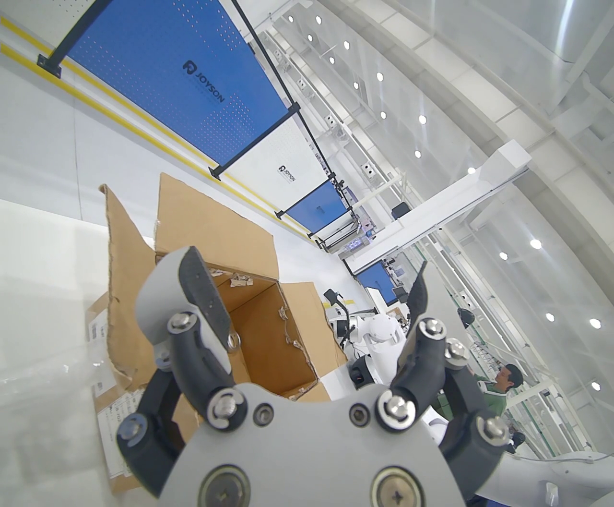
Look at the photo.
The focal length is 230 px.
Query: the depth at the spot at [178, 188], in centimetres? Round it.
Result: 34 centimetres
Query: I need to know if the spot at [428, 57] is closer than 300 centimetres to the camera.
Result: No
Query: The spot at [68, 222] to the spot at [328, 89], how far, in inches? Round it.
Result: 343 inches
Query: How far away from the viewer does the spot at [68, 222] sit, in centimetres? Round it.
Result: 35 centimetres
